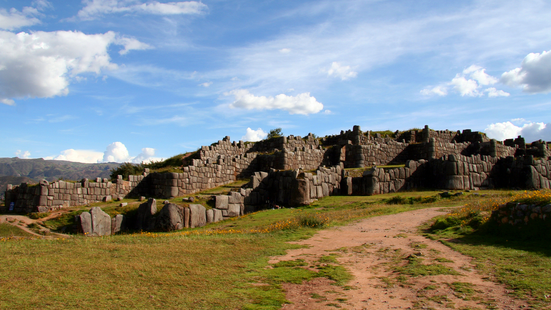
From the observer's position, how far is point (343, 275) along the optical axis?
8399 millimetres

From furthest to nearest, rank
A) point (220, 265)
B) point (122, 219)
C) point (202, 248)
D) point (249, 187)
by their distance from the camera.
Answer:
point (249, 187), point (122, 219), point (202, 248), point (220, 265)

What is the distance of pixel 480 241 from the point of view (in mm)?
10857

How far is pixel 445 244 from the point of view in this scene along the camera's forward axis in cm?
1097

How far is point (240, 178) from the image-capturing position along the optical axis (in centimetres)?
3108

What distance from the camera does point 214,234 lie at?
47.9 ft

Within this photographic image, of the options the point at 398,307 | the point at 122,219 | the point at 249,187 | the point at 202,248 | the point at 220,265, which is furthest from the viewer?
the point at 249,187

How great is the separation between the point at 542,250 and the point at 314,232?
713 centimetres

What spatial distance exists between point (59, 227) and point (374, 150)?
24.1m

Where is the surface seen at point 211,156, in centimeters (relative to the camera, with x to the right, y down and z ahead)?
(-535, 9, 3185)

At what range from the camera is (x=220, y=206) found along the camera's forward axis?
70.9 ft

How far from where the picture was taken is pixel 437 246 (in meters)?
10.8

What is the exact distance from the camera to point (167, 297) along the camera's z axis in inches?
261

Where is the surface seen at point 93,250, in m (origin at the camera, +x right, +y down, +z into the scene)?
(-4.94, 2.60, 10.33)

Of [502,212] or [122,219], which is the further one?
[122,219]

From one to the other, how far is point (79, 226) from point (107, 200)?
20.6 feet

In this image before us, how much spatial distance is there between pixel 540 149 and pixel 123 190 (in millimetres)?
34454

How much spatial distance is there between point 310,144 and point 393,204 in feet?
51.3

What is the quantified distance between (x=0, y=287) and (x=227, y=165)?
922 inches

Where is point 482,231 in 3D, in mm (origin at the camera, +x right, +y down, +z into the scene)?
(6456, 2392, 11814)

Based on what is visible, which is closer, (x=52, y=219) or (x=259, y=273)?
(x=259, y=273)

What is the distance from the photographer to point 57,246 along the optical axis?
424 inches

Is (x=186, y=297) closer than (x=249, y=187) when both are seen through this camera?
Yes
